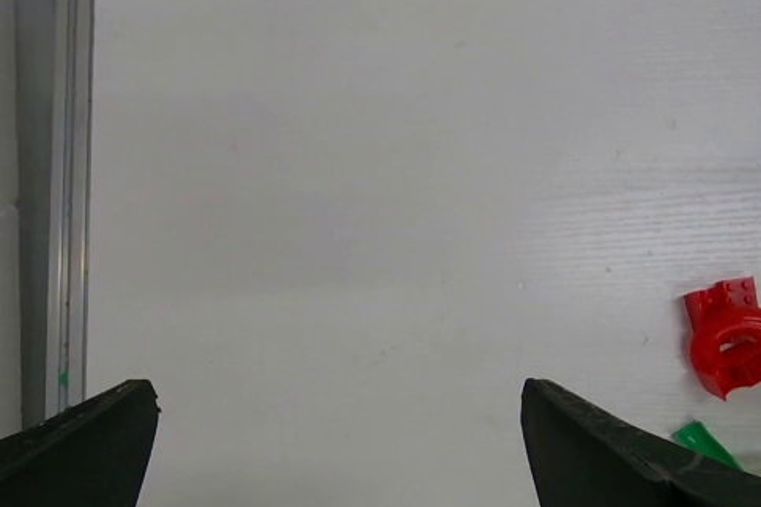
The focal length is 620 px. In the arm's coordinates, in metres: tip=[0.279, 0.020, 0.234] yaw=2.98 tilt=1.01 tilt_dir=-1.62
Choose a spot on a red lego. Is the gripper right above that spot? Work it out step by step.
Red lego: pixel (742, 347)
Where the gripper would land: (415, 393)
Gap right in the image ≈ 0.176 m
Gap up in the image ≈ 0.023 m
Image right, in the arm's axes = (cos(yaw), sin(yaw)) = (cos(2.98), sin(2.98)) = (-0.987, 0.161)
Image up, in the arm's axes = (-sin(yaw), cos(yaw)) = (-0.161, -0.987)
Move = gap right * image right + gap up * image up = 0.176 * (-0.987, 0.161) + 0.023 * (-0.161, -0.987) = (-0.177, 0.006) m
Target = tip + move = (0.279, 0.020) + (-0.177, 0.006) = (0.102, 0.026) m
Distance to move = sqrt((-0.177)^2 + 0.006^2) = 0.177 m
Lined up (within 0.02 m)? 0.177 >= 0.02, so no
